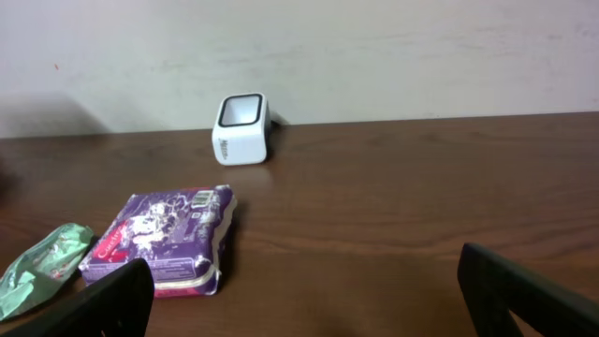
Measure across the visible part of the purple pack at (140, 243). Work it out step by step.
Real span ~ 12.5 cm
Opposite edges: (93, 246), (222, 239)
Span in pixels = sqrt((222 - 93)**2 + (246 - 239)**2) = 129 px
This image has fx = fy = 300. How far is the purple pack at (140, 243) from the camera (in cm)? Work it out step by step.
Depth = focal length * real span / span in pixels = 300 * 12.5 / 129 = 29.1 cm
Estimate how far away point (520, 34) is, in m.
0.477
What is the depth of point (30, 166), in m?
0.639
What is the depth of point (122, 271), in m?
0.082
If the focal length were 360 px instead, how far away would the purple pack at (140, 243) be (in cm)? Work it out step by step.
Depth = focal length * real span / span in pixels = 360 * 12.5 / 129 = 34.9 cm
